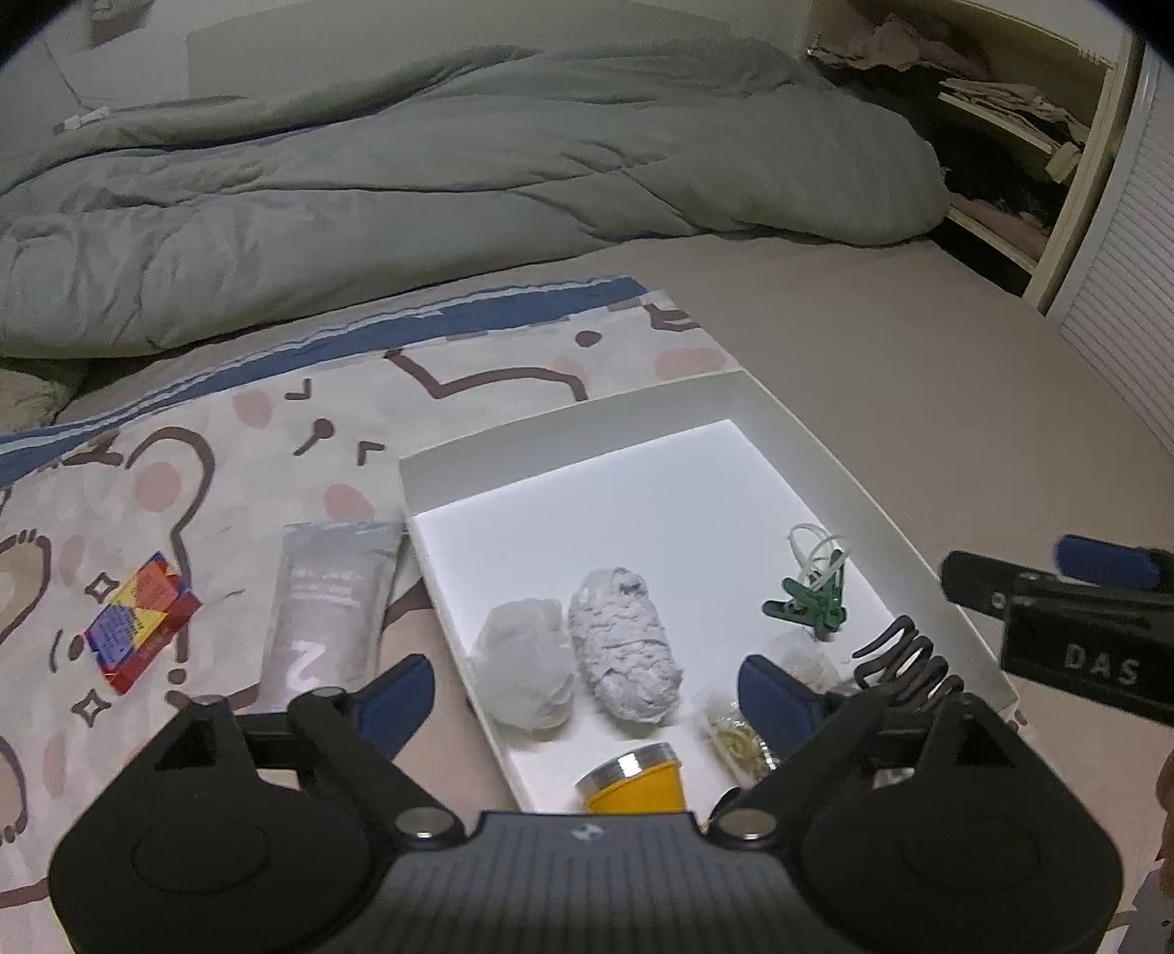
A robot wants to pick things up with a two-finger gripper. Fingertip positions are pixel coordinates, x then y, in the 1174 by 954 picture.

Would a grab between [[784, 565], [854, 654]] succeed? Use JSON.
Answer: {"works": false, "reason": "blocked"}

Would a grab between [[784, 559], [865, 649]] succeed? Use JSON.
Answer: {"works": false, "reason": "blocked"}

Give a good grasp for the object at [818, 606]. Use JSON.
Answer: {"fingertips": [[765, 616], [850, 580]]}

